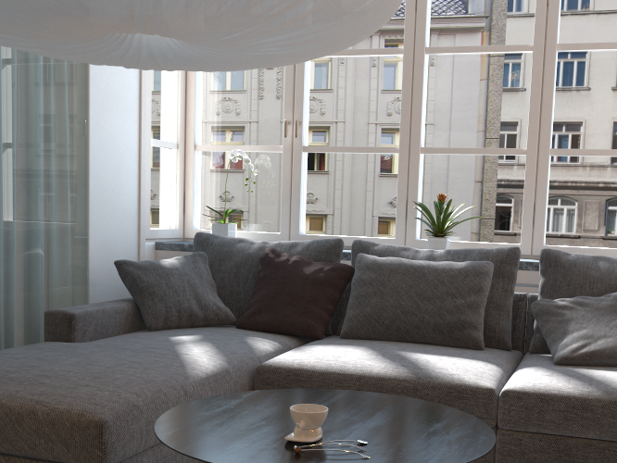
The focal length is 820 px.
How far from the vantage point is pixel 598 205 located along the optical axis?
182 feet

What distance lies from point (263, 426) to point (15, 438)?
850mm

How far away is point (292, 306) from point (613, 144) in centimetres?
5577

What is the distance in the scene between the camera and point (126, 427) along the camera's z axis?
7.82 feet

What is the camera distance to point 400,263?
380 cm

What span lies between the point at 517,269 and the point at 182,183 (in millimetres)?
2158

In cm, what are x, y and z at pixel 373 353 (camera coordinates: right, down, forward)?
(27, 50, 333)

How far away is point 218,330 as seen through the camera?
12.6 feet

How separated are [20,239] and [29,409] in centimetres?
144

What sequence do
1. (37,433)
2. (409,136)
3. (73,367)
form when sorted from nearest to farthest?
(37,433) → (73,367) → (409,136)

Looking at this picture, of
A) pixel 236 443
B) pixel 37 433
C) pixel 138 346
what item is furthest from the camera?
pixel 138 346

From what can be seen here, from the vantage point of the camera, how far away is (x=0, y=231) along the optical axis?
3555 mm

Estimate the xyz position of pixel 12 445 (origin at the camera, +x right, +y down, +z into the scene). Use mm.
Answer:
(-867, 628, 2388)

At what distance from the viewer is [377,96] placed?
204 ft

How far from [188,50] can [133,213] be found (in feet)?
7.01

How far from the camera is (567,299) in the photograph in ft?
11.5

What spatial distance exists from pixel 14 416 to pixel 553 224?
57.6 metres

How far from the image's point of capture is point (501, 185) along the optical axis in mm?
59104

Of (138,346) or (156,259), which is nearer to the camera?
(138,346)

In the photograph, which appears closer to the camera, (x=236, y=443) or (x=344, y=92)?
(x=236, y=443)

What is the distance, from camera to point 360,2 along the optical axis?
7.06 ft

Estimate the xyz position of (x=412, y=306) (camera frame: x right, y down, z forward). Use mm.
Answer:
(468, 339, 3650)

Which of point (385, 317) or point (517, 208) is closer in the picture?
point (385, 317)
